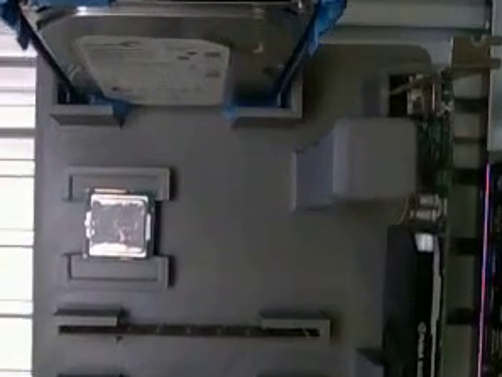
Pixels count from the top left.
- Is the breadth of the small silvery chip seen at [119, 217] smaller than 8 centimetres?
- yes
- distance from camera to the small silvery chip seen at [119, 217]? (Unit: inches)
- around 13.9 inches
